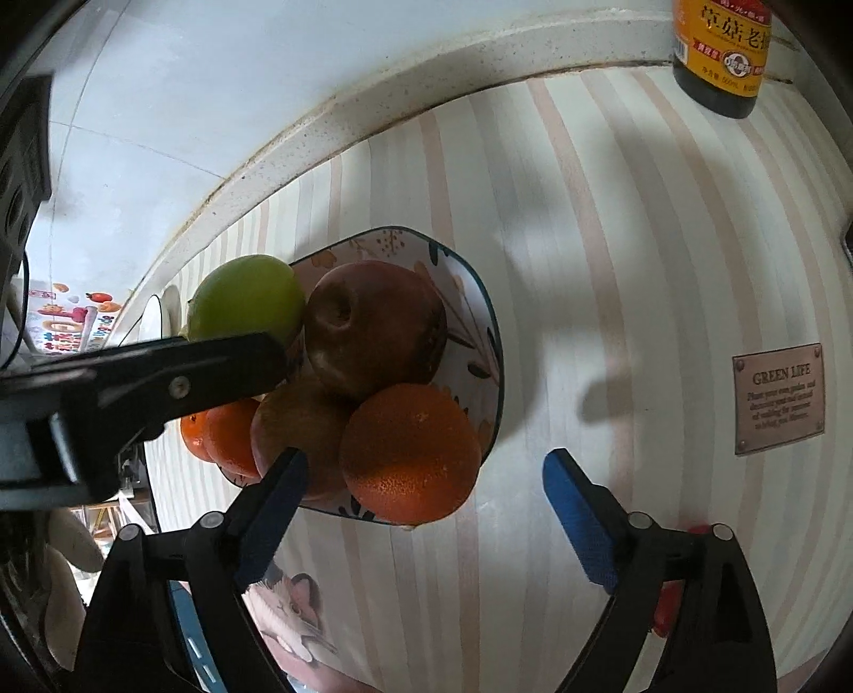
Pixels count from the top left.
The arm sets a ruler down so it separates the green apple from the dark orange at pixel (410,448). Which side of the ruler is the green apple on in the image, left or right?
left
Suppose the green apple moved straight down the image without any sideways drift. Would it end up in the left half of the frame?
yes
